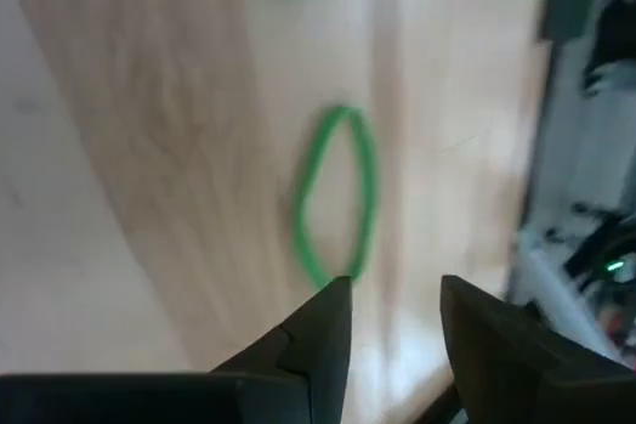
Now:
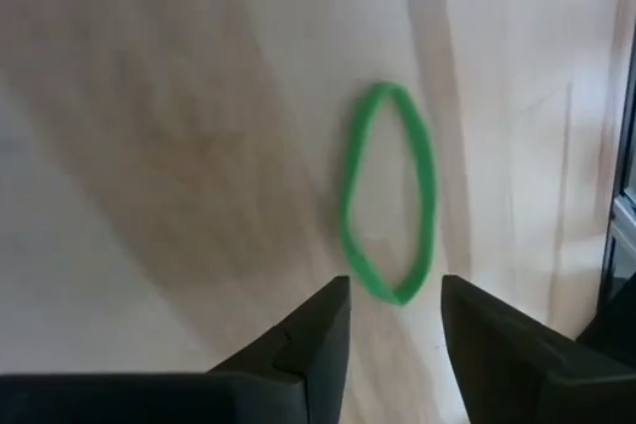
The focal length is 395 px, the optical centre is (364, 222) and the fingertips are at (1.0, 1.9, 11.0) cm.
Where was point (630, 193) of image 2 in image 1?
[530, 229]
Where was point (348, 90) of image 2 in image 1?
[315, 107]
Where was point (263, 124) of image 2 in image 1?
[245, 125]
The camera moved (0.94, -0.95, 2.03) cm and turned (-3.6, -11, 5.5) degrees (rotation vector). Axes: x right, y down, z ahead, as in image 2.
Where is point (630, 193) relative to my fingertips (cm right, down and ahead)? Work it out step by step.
In image 1: (530, 229)
Lens distortion: small
Corrected for the turn = (530, 229) rotated by (3.6, 11, -5.5) degrees = (627, 182)
Disparity in y = 182 - 193 = -11 px
Pixels from centre = 182 - 222 = -40 px
Depth = (focal length * move down - pixels from centre * move ahead) / disparity = (395 * (-0.95) - (-40) * 2.03) / (-11) = (-375.25 - (-81.2)) / (-11) = -294.05 / (-11) = 26.7 cm
Right of the camera: about 18.3 cm
Down from the camera: about -2.0 cm
From the fingertips = (right, down, depth) - fingertips = (18.3, -2.0, 26.7) - (1.0, 1.9, 11.0) = (17.3, -3.9, 15.7) cm
Between the fingers? no
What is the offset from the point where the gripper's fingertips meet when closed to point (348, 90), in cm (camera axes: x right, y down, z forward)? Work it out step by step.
In image 1: (315, 107)
Lens distortion: small
Corrected for the turn = (315, 107) rotated by (3.6, 11, -5.5) degrees = (379, 82)
Disparity in x = 379 - 348 = 31 px
Pixels from centre = 379 - 364 = 15 px
Depth = (focal length * move right - pixels from centre * move ahead) / disparity = (395 * 0.94 - 15 * 2.03) / 31 = (371.3 - 30.45) / 31 = 340.85 / 31 = 11.0 cm
Right of the camera = (x - centre x) * depth / focal length = (348 - 364) * 11.0 / 395 = -0.4 cm
Down from the camera = (y - centre y) * depth / focal length = (90 - 222) * 11.0 / 395 = -3.7 cm
From the fingertips = (right, down, depth) - fingertips = (-0.4, -3.7, 11.0) - (1.0, 1.9, 11.0) = (-1.4, -5.6, 0.0) cm
Between the fingers? no
